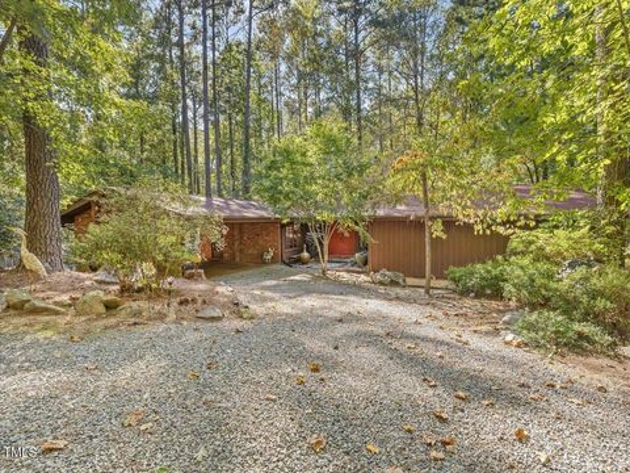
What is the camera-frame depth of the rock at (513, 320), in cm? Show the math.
Opposite edges: (505, 326), (520, 310)
Actual size across the view ≈ 37.5 cm
Size in the image = √((520 − 505)² + (326 − 310)²) = 22 px
Focal length ≈ 360 px
Distance = focal length × actual size / size in the image = 360 × 37.5 / 22 = 613.6 cm
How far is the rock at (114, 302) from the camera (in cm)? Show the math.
Opposite edges: (102, 302), (123, 302)
Actual size across the view ≈ 31.8 cm
Size in the image = 123 − 102 = 21 px
Distance = focal length × actual size / size in the image = 360 × 31.8 / 21 = 545.1 cm
